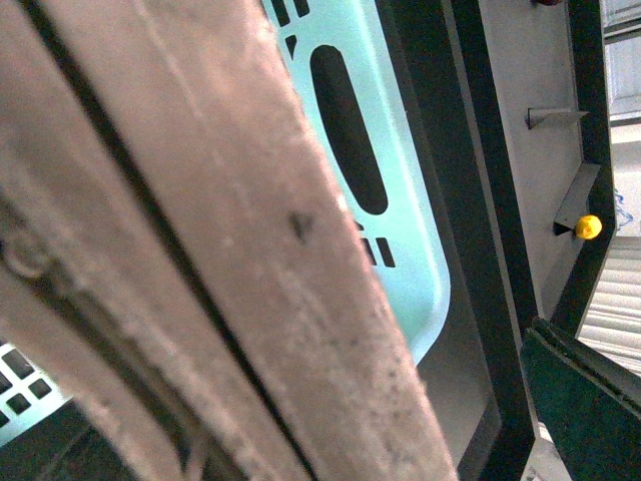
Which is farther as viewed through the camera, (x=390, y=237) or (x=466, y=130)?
(x=466, y=130)

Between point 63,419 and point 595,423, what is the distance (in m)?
0.10

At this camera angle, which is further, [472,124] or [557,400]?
[472,124]

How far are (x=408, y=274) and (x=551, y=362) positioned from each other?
0.20m

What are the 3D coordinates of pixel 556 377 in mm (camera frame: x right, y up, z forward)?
(50, -28, 84)

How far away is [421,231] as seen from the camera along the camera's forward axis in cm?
26.1

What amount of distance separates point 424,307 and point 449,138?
37.4 cm

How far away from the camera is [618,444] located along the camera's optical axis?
0.07m

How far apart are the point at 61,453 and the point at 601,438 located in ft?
0.31

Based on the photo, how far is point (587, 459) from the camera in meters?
0.08

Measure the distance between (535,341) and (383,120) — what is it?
0.17 metres

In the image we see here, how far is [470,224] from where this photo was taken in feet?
2.09

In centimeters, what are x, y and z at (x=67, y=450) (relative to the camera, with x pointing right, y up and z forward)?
(-4.2, -3.4, 6.5)

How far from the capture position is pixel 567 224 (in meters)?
1.07

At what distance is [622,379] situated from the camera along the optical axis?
74 mm

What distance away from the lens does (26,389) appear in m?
0.27

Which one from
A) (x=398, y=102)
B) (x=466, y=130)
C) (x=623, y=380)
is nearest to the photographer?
(x=623, y=380)

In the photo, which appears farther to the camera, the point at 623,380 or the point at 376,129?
the point at 376,129

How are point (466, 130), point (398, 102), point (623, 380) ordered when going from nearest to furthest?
1. point (623, 380)
2. point (398, 102)
3. point (466, 130)

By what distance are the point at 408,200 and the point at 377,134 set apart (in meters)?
0.05

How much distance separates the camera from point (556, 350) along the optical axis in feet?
0.28

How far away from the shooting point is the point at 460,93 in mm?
542

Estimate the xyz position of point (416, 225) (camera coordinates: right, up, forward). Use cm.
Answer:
(6.2, 1.3, 26.0)
